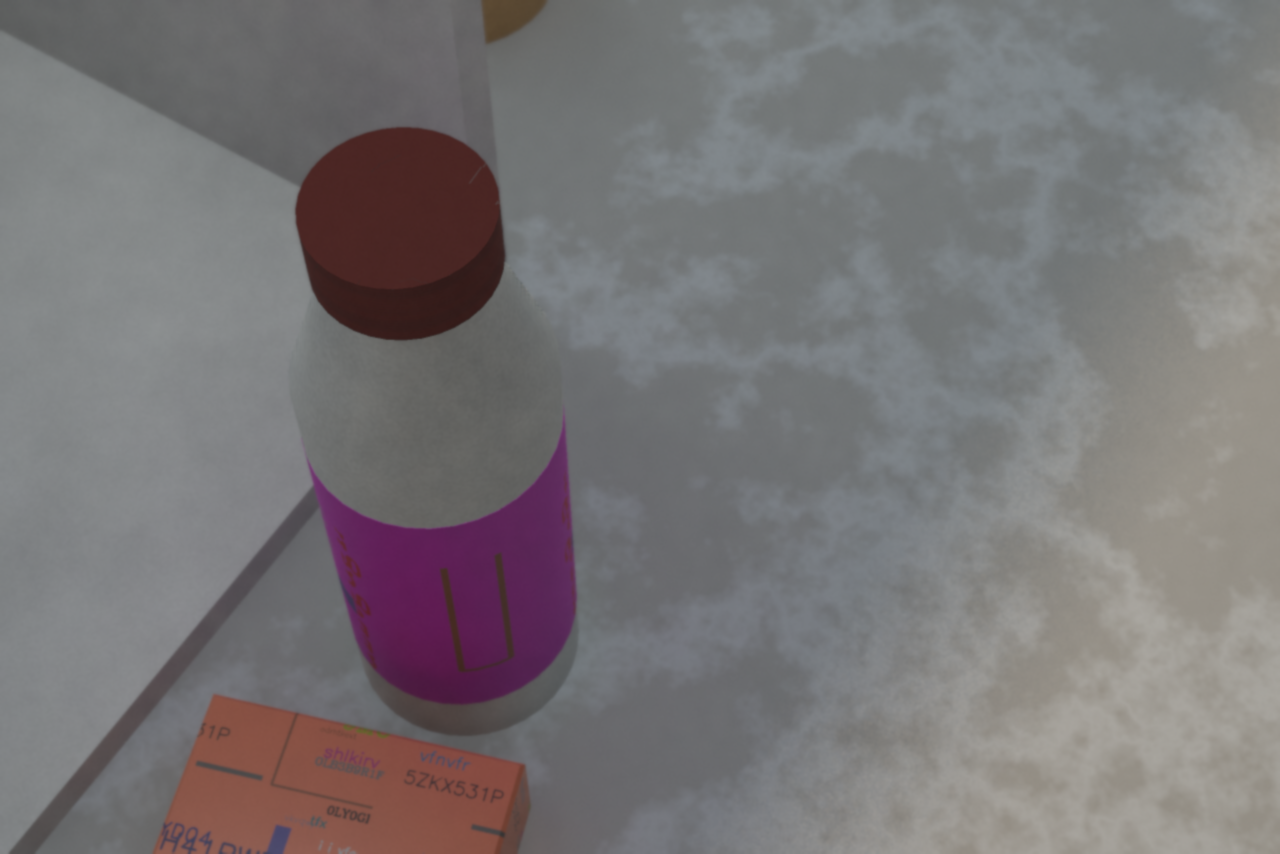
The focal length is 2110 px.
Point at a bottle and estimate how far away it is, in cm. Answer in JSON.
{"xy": [434, 433], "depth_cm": 32.7}
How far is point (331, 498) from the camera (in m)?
0.351
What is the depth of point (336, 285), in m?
0.305
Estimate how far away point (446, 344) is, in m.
0.318
